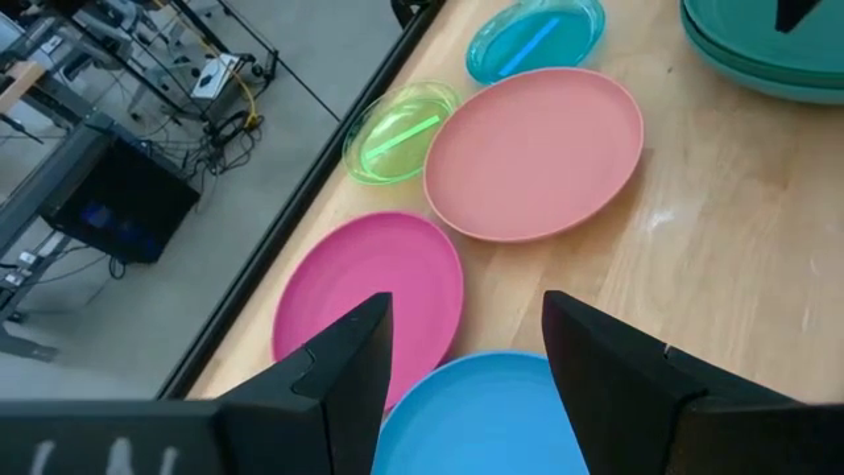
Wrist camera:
Let's figure out how wide the pink plate seen at <534, 152> is. Measure in centimetres. Don't use digits.
Twenty centimetres
How far does the pink plate seen at <534, 152> lie from the point of view of this shot, in centimetres? Don't use digits.
Forty-one centimetres
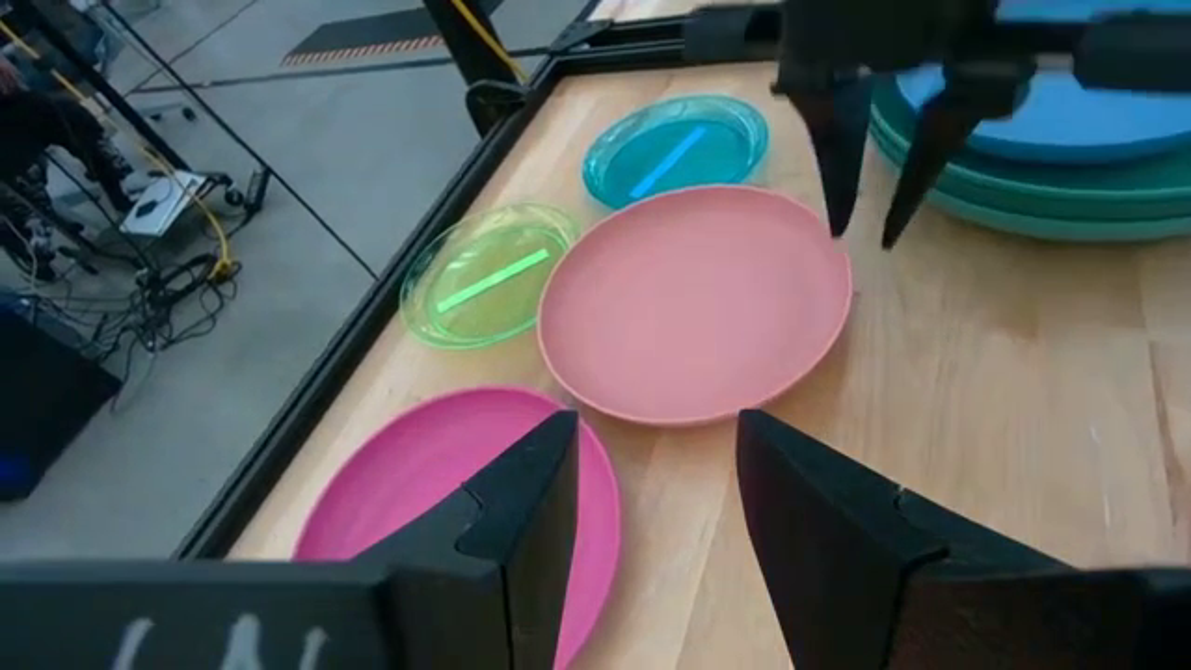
How far does the pink plate seen at <696, 300> lie from the point of view of this shot, in centimetres? Don't use digits.
Forty-one centimetres
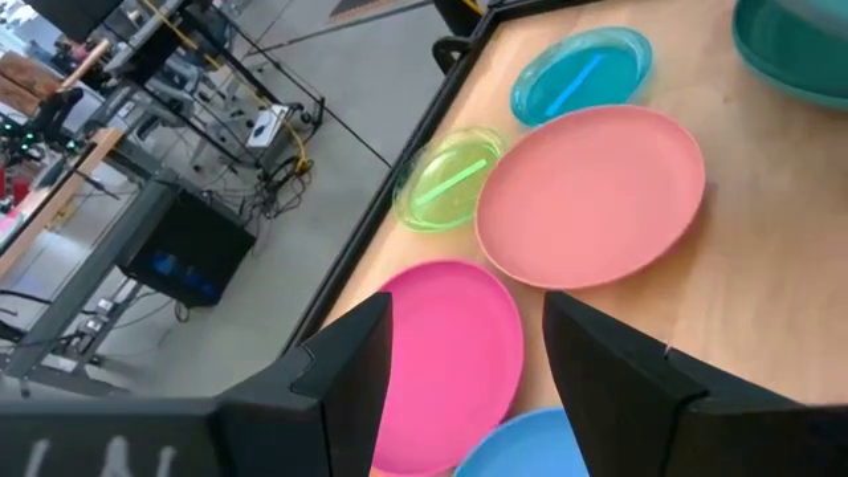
How far does the pink plate seen at <592, 192> lie from the point of view of this shot, in centimetres? Don't use digits.
Forty centimetres
